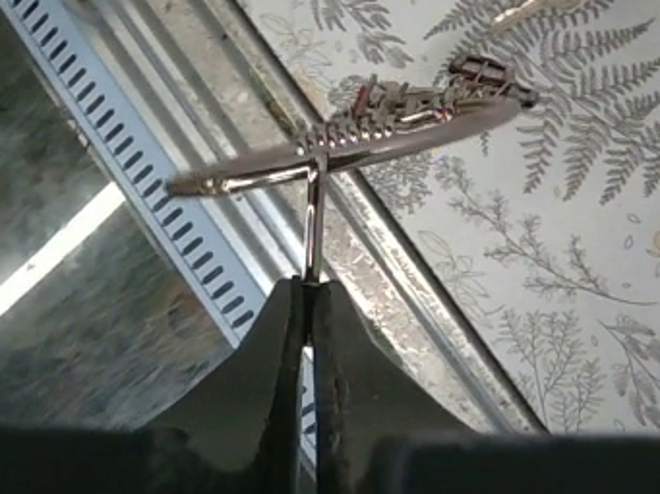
**Question:** What is the depth value of point 134,146 (inches)? Leave out the unit.
**Answer:** 18.5

**Question:** Is it point 488,192 or point 86,299 that's farther from the camera?
**Answer:** point 86,299

**Question:** Depth estimate for point 589,367, please. Answer in inches. Leave out the unit.
**Answer:** 15.9

**Question:** Distance from camera: which is greater, point 357,372 or point 59,349?
**Answer:** point 59,349

